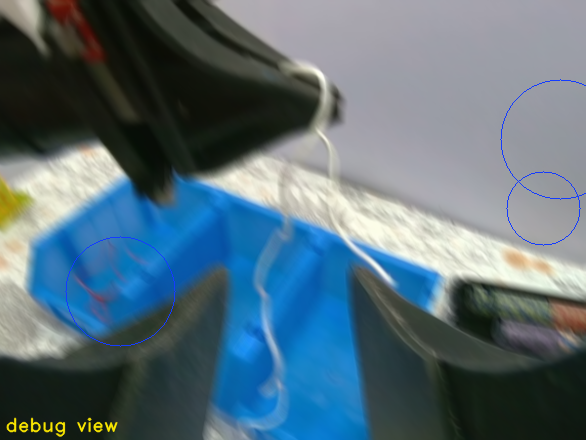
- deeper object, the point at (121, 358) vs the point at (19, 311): The point at (19, 311)
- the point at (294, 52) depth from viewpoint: 667 mm
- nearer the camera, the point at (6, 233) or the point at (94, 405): The point at (94, 405)
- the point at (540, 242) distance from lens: 650 mm
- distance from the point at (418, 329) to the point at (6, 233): 761 mm
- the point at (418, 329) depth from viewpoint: 86 mm
